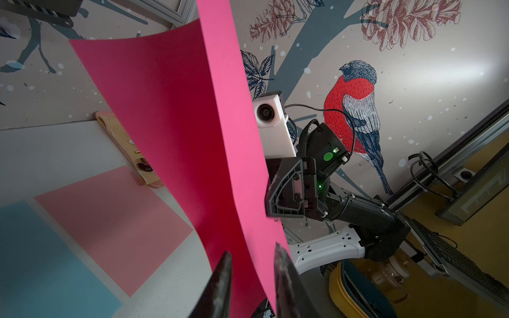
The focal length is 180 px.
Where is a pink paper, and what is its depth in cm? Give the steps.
Location: (126, 228)
Endpoints: (79, 181), (161, 263)
Size in the image = sqrt((161 - 79)^2 + (263 - 181)^2) = 116 px
Real size ≈ 29.4 cm
Distance from the camera = focal length * real size / size in the image = 180 * 29.4 / 116 = 45.6 cm
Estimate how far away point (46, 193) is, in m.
0.41
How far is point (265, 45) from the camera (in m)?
0.65
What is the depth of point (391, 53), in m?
0.54
